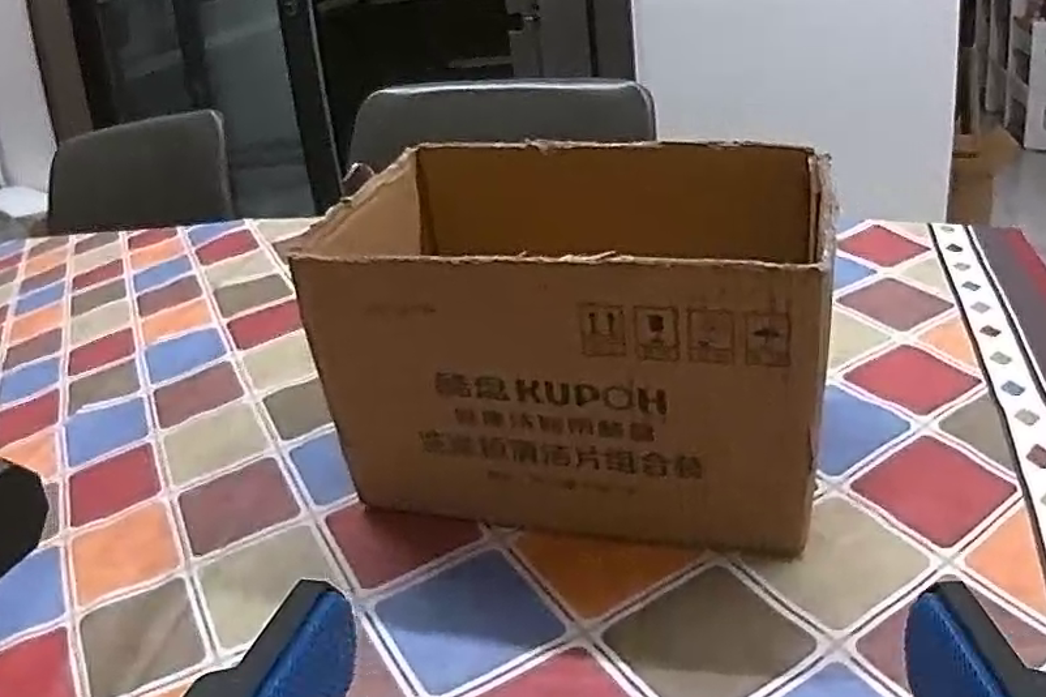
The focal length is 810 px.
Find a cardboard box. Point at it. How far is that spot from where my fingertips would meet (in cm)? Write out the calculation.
Where the fingertips would meet: pixel (637, 582), depth: about 12.9 cm
Cardboard box: pixel (549, 337), depth: about 32.1 cm
Ahead = object depth - fingertip depth = 32.1 - 12.9 = 19.2 cm
Right of the fingertips: about -3.3 cm
Down from the fingertips: about -4.6 cm
Distance = sqrt(ahead^2 + right^2 + down^2) = sqrt(19.2^2 + (-3.3)^2 + (-4.6)^2) = 20.0 cm
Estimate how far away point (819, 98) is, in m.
1.39
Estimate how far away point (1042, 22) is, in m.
2.93
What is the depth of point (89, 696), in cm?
29.7
